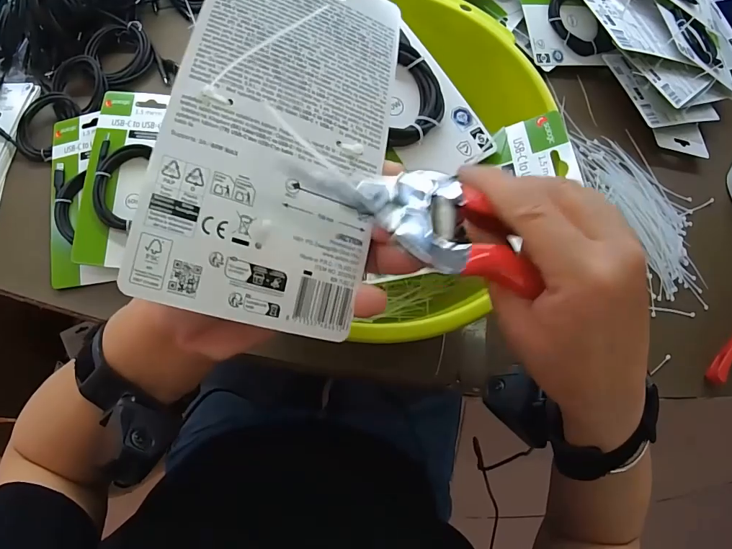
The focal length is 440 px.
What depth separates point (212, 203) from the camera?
159 mm

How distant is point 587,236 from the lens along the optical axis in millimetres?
158

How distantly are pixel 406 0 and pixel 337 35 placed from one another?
6.39 inches

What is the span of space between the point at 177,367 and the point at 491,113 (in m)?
0.30

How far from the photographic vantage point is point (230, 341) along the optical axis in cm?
20.2

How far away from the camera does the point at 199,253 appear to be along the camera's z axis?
0.511 ft

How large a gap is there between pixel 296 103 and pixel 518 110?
0.737 ft

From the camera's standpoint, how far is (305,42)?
183mm

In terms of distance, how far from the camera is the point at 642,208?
1.240 feet

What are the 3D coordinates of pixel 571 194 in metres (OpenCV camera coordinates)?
(0.088, -0.030, 0.169)

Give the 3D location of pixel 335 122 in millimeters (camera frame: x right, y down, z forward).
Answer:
(-12, -67, 190)

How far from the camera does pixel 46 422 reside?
0.729 ft

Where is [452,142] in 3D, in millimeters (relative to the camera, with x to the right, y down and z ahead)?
(62, -87, 290)

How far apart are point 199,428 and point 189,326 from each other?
0.36 meters

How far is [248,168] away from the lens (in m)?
0.17

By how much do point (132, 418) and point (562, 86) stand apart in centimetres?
49.2

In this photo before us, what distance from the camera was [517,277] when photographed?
174 mm
